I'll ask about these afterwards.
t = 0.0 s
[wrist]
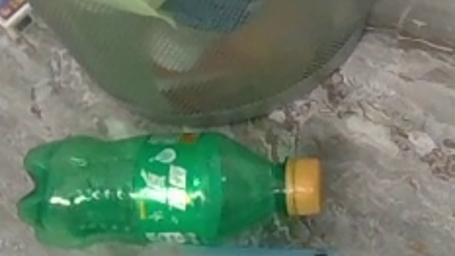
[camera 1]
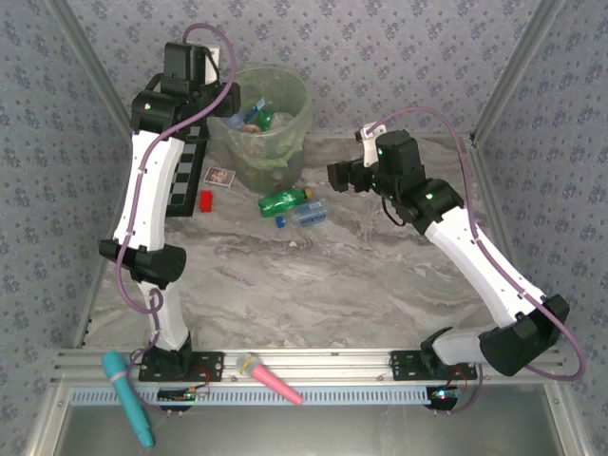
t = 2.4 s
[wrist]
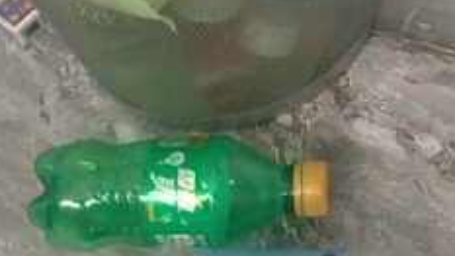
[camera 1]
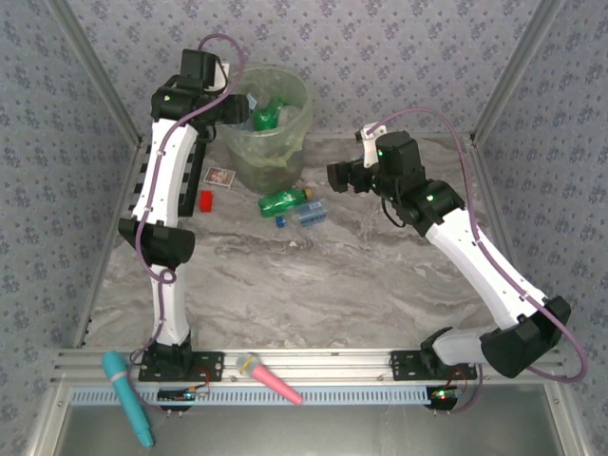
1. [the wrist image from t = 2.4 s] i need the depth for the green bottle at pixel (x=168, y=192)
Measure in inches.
15.5 in
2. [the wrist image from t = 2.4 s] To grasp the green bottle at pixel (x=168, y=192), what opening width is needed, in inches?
2.1 in
